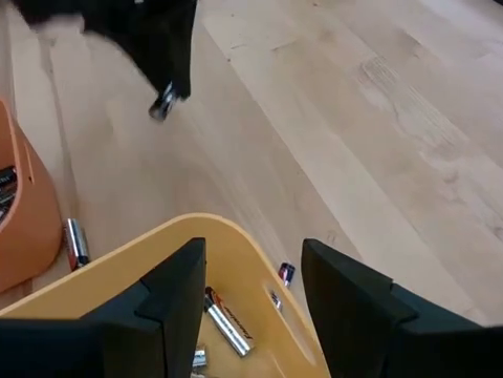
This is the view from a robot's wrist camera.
Counting only the direction the gripper points, the yellow tray seen at (286, 356) is ahead of the jaw tips by 0.055 m.
The separation between the fingertips and the battery seen at (233, 330) measures 0.135 m.
To center the yellow tray seen at (286, 356) on the tool axis, the gripper moves 0.025 m right and 0.105 m down.
